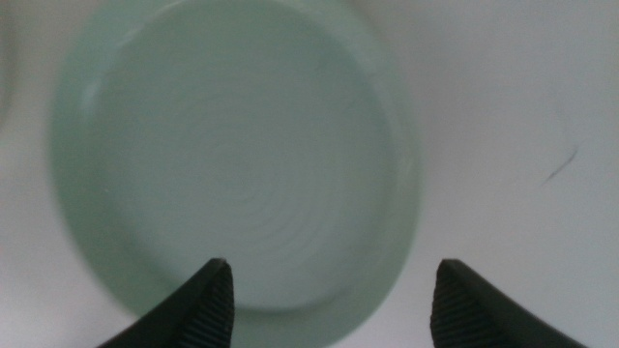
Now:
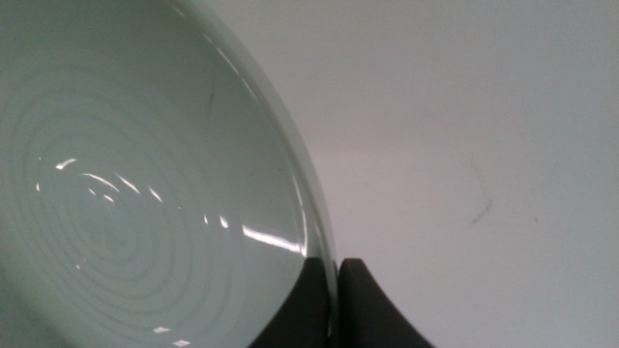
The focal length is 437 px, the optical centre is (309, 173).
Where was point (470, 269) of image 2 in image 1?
[528, 235]
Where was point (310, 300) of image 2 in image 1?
on the gripper
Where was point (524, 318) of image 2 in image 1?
[602, 298]
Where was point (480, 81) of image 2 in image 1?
out of view
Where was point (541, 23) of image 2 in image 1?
out of view
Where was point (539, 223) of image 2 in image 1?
out of view
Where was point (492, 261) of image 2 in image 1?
[559, 225]
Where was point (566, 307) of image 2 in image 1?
out of view
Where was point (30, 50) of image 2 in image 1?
out of view
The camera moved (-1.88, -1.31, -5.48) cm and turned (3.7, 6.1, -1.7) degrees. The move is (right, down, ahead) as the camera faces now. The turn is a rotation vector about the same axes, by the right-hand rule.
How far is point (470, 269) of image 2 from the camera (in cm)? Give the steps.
Same point in image 1: (528, 235)
Lens distortion: small
With the camera's turn undone = (528, 235) rotated by (-3.7, -6.1, 1.7) degrees = (472, 266)
Parallax in y = 266 - 269 = -3 px, too small to triangulate
Estimated depth ≈ 25.7 cm
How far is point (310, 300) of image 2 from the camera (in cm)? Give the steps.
Same point in image 1: it moves with the camera, so can't triangulate
Estimated depth ≈ 9.1 cm
